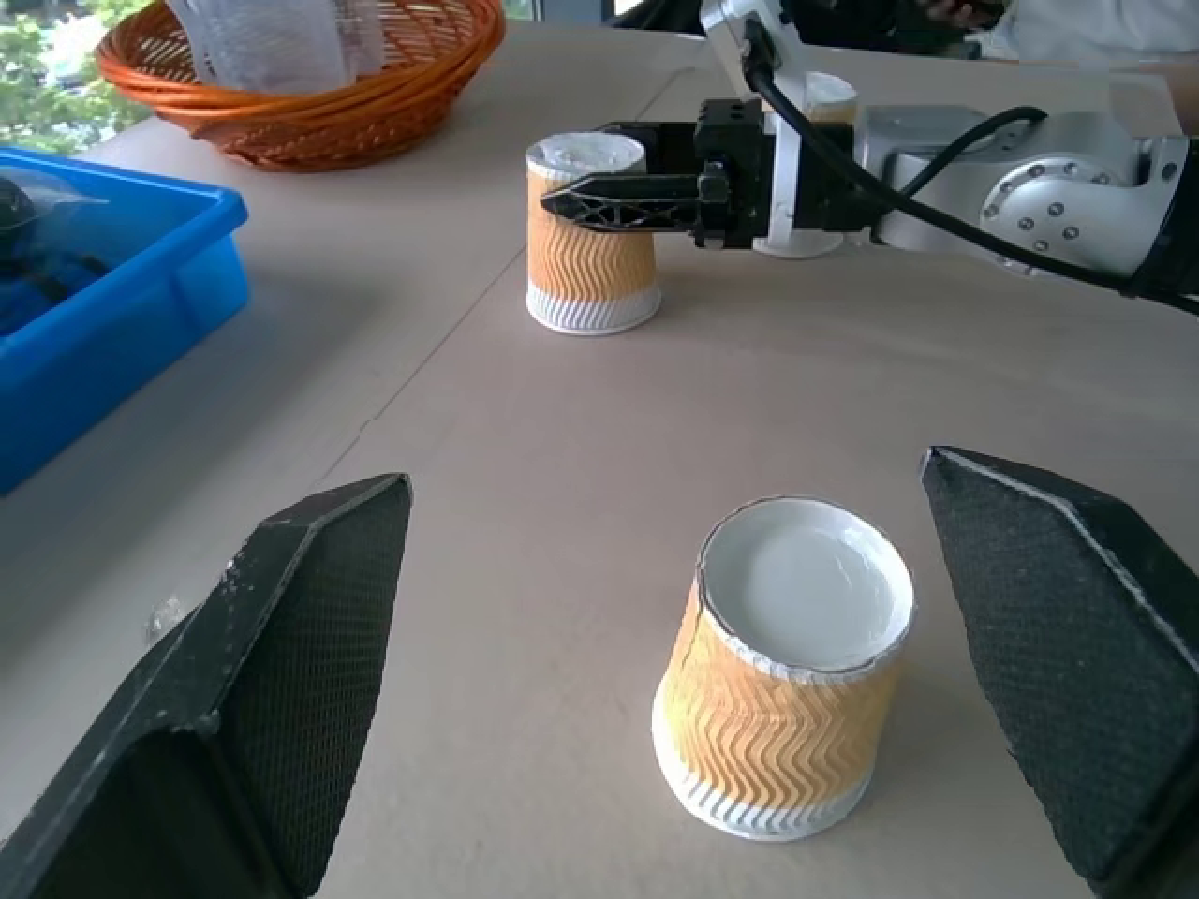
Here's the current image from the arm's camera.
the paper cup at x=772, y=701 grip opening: 5.7 centimeters.
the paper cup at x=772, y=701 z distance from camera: 18.1 centimeters.
